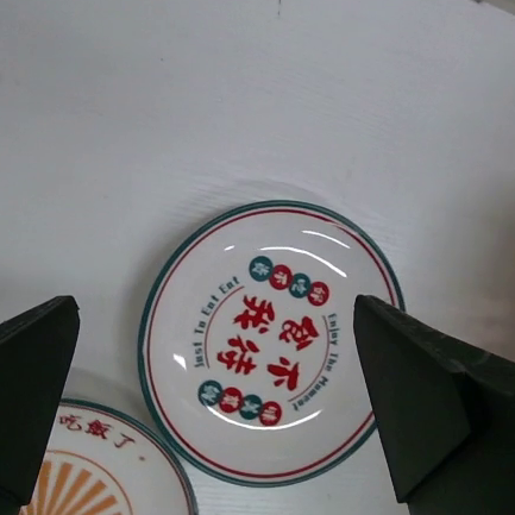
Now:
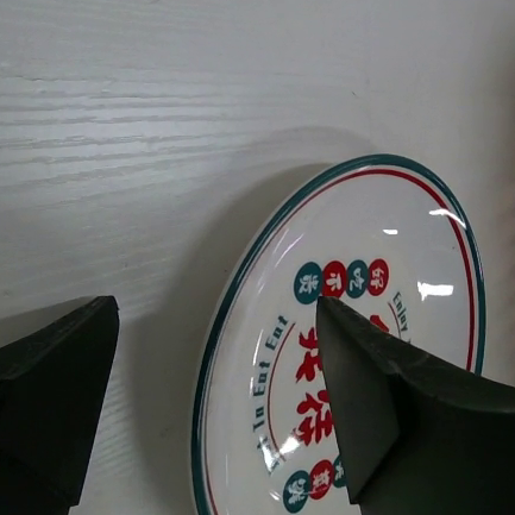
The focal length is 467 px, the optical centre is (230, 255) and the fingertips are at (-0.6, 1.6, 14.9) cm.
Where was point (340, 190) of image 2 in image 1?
[301, 219]
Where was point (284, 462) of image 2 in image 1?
[208, 368]
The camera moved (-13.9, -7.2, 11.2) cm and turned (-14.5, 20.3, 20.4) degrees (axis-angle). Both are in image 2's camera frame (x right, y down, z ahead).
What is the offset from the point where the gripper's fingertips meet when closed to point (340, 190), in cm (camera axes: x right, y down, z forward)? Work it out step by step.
Match in image 1: (301, 219)
Lens distortion: small
With the camera's turn undone = (301, 219) rotated by (14.5, -20.3, -20.4) degrees = (95, 101)
Parallax in x = 95 − 340 = -245 px
Pixels from centre = 95 − 230 = -135 px
Depth = (focal length × move right − pixels from centre × move ahead) ÷ parallax = (467 × (-13.9) − (-135) × 11.2) ÷ (-245) = (-6491.3 − (-1512)) ÷ (-245) = -4979.3 ÷ (-245) = 20.3 cm
Right of the camera = (x − centre x) × depth ÷ focal length = (340 − 230) × 20.3 ÷ 467 = 4.8 cm
Down from the camera = (y − centre y) × depth ÷ focal length = (190 − 255) × 20.3 ÷ 467 = -2.8 cm
From the fingertips = (right, down, depth) − fingertips = (4.8, -2.8, 20.3) − (-0.6, 1.6, 14.9) = (5.4, -4.4, 5.4) cm
Between the fingers? no
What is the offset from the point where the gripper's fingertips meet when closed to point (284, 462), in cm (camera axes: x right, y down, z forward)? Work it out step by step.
Match in image 1: (208, 368)
Lens distortion: small
With the camera's turn undone = (208, 368) rotated by (14.5, -20.3, -20.4) degrees = (61, 283)
Parallax in x = 61 − 284 = -223 px
Pixels from centre = 61 − 230 = -169 px
Depth = (focal length × move right − pixels from centre × move ahead) ÷ parallax = (467 × (-13.9) − (-169) × 11.2) ÷ (-223) = (-6491.3 − (-1892.8)) ÷ (-223) = -4598.5 ÷ (-223) = 20.6 cm
Right of the camera = (x − centre x) × depth ÷ focal length = (284 − 230) × 20.6 ÷ 467 = 2.4 cm
Down from the camera = (y − centre y) × depth ÷ focal length = (462 − 255) × 20.6 ÷ 467 = 9.1 cm
From the fingertips = (right, down, depth) − fingertips = (2.4, 9.1, 20.6) − (-0.6, 1.6, 14.9) = (3.0, 7.5, 5.7) cm
Between the fingers? no
